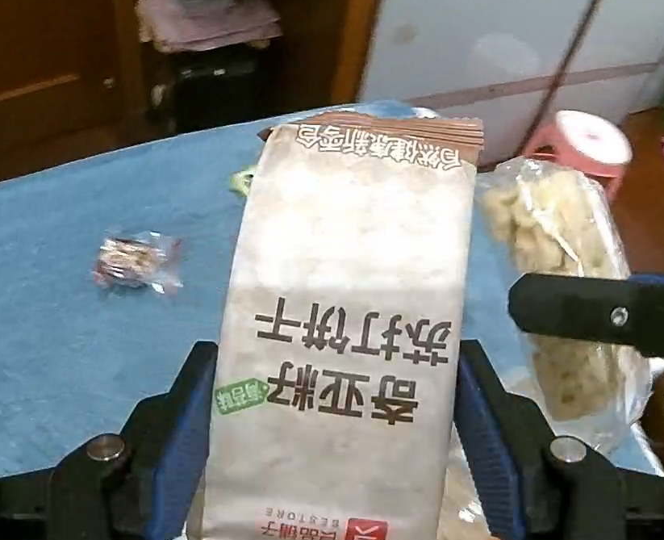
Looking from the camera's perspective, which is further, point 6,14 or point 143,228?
point 6,14

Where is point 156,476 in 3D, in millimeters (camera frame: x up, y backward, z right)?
(-35, -75, -29)

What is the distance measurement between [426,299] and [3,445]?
38.5 centimetres

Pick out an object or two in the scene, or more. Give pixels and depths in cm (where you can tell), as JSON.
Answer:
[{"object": "brown paper cracker bag", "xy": [349, 327], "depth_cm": 11.0}, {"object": "small clear snack pack", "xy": [135, 258]}, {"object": "blue table", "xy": [10, 327], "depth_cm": 38.0}]

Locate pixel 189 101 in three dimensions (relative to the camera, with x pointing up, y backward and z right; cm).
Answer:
(39.5, -109.4, -34.0)

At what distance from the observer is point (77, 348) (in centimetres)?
38.3

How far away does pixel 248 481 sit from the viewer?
0.101 meters

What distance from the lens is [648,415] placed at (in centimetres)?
58.2

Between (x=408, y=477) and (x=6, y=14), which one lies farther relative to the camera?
(x=6, y=14)

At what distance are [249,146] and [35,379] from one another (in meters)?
0.335

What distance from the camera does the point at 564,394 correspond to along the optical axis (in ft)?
0.463

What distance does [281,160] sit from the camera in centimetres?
12.3

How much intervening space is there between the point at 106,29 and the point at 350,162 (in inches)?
56.10

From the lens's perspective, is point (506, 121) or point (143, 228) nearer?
point (143, 228)

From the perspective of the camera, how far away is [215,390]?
107mm

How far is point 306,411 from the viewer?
10.4 cm

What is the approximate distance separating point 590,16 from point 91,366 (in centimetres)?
148.7

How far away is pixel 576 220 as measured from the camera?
6.05 inches
